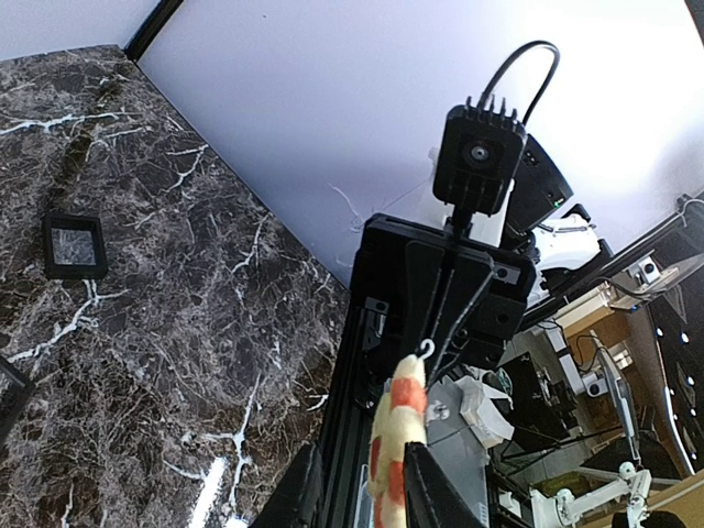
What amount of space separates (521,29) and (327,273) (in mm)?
590

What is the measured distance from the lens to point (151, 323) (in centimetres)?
37.4

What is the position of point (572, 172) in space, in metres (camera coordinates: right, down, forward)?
(0.442, -0.175, 0.637)

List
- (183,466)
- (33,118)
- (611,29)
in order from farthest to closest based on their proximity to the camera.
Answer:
(611,29)
(33,118)
(183,466)

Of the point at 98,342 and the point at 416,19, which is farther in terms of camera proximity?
the point at 416,19

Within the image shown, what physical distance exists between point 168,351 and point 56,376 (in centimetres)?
13.5

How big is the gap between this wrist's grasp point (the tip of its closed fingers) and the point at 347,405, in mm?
497

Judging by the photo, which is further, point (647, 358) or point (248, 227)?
point (647, 358)

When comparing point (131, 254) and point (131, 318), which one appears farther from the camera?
point (131, 254)

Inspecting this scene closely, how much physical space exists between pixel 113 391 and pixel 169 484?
0.10m

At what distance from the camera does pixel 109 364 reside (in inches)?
12.13

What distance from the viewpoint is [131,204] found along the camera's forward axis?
0.43 metres

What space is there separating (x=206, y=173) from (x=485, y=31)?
54.1cm

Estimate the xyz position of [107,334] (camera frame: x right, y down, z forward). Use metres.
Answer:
(-0.241, 0.074, 0.322)

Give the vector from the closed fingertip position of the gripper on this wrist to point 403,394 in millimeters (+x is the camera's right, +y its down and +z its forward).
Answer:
(15, -12, 22)

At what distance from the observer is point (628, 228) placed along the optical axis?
66.8 centimetres

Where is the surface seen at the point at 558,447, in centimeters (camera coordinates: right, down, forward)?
(186.6, 164.3, 270.1)

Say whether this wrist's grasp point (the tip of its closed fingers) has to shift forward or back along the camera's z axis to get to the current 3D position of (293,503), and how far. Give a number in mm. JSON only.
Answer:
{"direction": "back", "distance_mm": 27}

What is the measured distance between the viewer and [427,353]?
0.465ft

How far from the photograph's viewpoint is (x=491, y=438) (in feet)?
2.70

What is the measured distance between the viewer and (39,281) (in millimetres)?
282

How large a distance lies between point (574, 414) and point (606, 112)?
3.68m

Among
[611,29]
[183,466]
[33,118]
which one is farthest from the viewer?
[611,29]

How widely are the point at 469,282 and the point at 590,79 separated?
0.64 meters

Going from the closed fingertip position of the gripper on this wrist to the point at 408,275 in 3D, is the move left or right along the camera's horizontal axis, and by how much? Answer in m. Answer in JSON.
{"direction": "right", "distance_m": 0.026}

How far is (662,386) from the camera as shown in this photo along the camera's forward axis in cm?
348.7

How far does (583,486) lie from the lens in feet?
8.04
